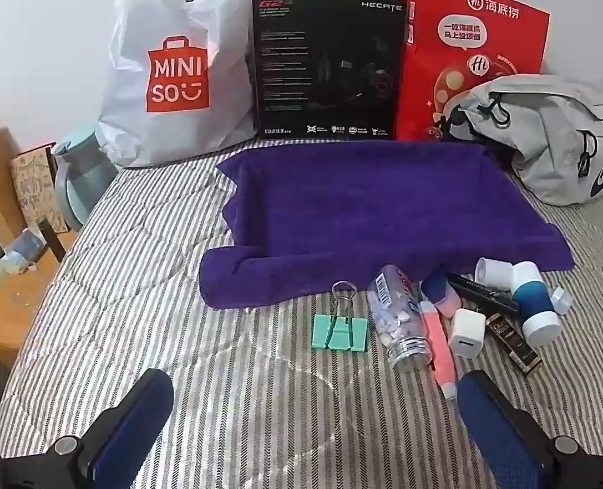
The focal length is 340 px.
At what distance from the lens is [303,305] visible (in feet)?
0.95

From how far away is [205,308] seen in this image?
291 mm

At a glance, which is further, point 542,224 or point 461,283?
point 542,224

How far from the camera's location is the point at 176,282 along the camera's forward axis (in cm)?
31.4

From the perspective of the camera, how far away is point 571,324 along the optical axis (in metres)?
0.25

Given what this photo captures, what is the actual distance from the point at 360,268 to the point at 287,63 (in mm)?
328

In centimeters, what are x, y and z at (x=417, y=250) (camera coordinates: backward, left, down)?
(-28.3, -10.0, 0.4)

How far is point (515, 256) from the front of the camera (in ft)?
0.96

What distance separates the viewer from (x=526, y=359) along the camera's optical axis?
0.22m

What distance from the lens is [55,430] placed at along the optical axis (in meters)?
0.20

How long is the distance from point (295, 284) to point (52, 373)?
0.810 feet

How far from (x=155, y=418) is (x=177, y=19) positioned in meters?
0.46

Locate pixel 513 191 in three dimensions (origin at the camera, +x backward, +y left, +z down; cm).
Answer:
(-36.2, -26.2, -7.1)

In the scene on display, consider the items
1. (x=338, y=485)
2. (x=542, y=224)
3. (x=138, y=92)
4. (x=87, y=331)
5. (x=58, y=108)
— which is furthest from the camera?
(x=58, y=108)

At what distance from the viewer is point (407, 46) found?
40.7 centimetres

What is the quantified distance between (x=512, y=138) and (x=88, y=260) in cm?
55.2

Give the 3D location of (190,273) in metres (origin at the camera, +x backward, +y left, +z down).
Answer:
(-0.323, 0.110, 0.028)

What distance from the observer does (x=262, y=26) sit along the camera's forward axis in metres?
0.40

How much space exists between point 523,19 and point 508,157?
0.23m

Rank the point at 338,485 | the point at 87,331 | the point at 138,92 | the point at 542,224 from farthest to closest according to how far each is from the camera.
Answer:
the point at 138,92 > the point at 542,224 > the point at 87,331 > the point at 338,485

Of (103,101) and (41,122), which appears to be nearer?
(103,101)

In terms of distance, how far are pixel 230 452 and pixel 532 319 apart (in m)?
0.26

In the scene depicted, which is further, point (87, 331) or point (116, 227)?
point (116, 227)
